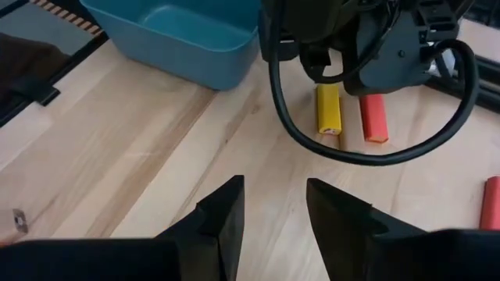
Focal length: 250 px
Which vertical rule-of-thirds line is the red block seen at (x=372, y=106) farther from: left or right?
left
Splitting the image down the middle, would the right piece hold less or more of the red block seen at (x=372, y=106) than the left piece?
more
